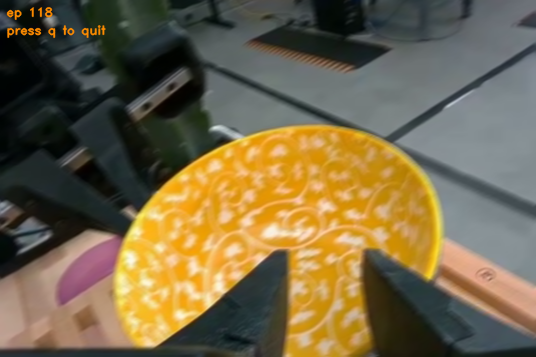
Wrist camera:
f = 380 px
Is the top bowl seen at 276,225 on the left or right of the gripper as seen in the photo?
Left.
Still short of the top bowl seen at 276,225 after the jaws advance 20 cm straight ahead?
No.
